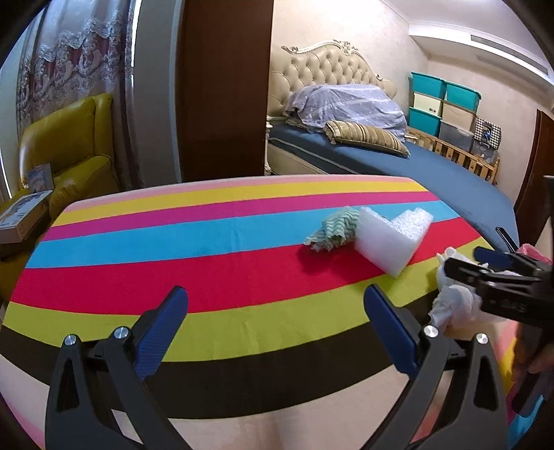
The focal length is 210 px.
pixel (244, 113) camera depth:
0.56 m.
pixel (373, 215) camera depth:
0.20 m.
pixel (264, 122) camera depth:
0.60 m.
